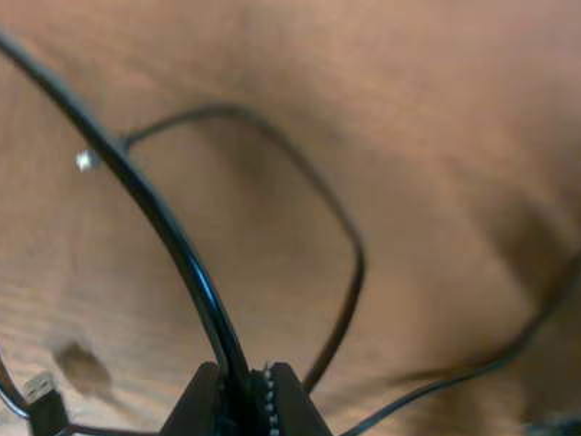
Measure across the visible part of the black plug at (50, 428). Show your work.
True span ≈ 1.8 cm
Edge pixels: (30, 432), (68, 425)
Span in the image = √((68 - 30)² + (432 - 425)²) = 39 px
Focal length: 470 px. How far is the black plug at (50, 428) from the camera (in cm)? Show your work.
Depth = focal length · true span / span in the image = 470 · 1.8 / 39 = 21.7 cm
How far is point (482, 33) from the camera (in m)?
0.33
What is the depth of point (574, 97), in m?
0.33
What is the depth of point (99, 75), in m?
0.27
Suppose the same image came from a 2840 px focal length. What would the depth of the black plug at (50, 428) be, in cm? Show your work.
Depth = focal length · true span / span in the image = 2840 · 1.8 / 39 = 131.1 cm
